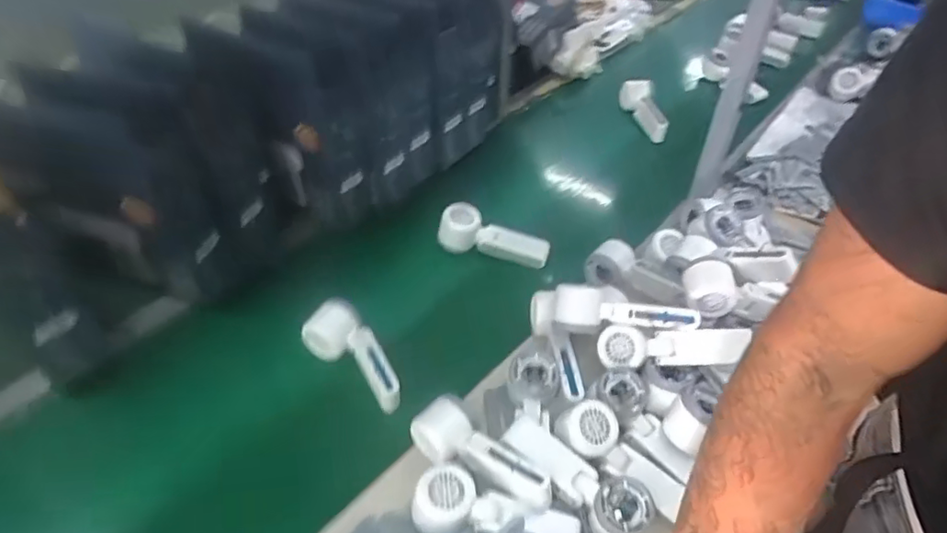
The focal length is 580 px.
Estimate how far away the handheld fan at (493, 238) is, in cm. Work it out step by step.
Endpoints: (439, 224), (550, 246)
Actual size ≈ 17.0 cm
Apparent size = √((550 - 439)² + (246 - 224)²) = 113 px
Depth = focal length · actual size / apparent size = 580 · 17.0 / 113 = 87.3 cm
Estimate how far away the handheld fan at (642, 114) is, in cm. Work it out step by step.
Endpoints: (629, 79), (656, 144)
Actual size ≈ 14.0 cm
Apparent size = √((656 - 629)² + (144 - 79)²) = 70 px
Depth = focal length · actual size / apparent size = 580 · 14.0 / 70 = 116.0 cm
